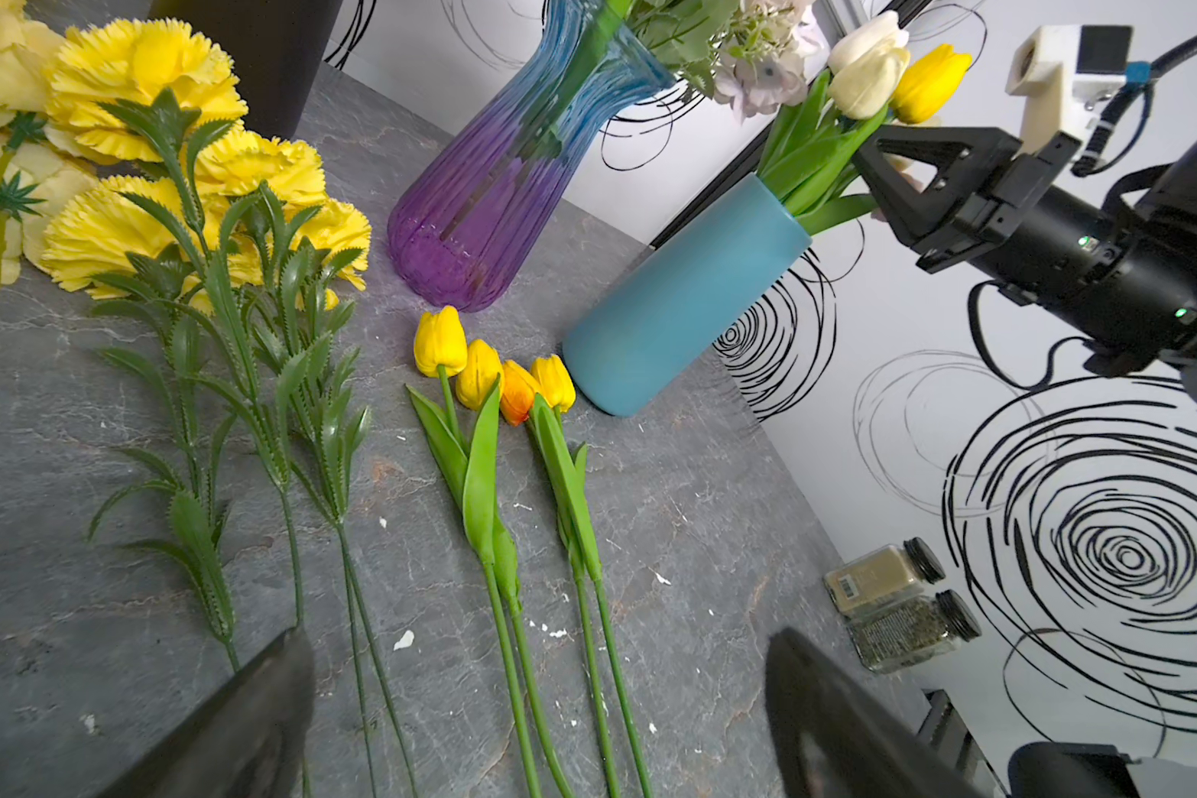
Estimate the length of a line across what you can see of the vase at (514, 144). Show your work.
Physical span ≈ 21.7 cm
Opposite edges: (405, 281), (617, 17)
Span in the image = √((617 - 405)² + (281 - 17)²) = 339 px
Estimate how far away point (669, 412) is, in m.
0.579
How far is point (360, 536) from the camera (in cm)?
25.5
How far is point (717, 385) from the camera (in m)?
0.735
